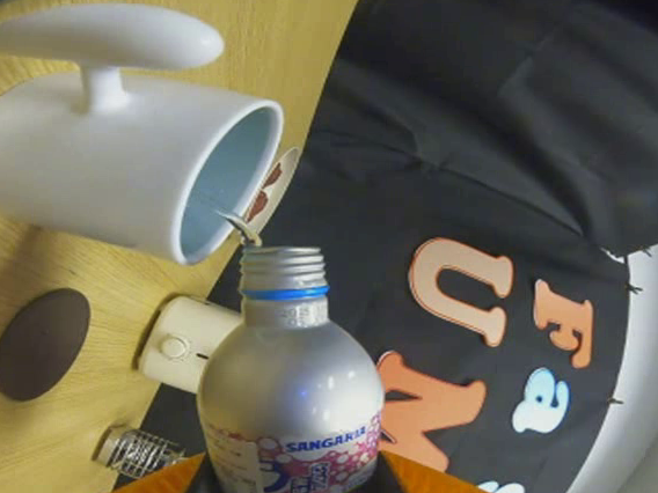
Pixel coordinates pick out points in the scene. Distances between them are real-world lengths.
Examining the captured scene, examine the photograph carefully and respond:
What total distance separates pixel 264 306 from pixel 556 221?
44.57 inches

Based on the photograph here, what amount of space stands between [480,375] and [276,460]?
2.795ft

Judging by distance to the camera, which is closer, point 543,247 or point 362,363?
point 362,363

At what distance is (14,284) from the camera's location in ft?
0.452

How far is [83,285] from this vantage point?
0.214 m

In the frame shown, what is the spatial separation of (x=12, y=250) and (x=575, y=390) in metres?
1.189

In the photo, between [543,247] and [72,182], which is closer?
[72,182]

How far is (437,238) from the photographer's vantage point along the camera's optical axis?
90.1 cm

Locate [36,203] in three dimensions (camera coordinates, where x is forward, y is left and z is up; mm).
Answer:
(93, 89, 22)

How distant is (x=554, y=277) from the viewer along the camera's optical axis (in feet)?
3.075

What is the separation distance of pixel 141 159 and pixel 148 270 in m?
0.266

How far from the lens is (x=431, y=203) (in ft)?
3.048

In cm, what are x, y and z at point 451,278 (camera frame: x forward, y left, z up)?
(87.5, -29.3, -7.7)

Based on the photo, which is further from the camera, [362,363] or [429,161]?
[429,161]

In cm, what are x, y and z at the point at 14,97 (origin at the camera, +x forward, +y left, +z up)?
(8.2, 9.7, 6.6)

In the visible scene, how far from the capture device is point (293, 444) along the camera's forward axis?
9.1 centimetres

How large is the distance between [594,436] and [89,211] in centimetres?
131.2

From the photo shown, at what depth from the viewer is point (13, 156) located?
0.082 metres

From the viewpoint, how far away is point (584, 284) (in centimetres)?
95.5

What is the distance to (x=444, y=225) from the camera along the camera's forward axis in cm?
91.8

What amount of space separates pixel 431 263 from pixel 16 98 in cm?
87.2
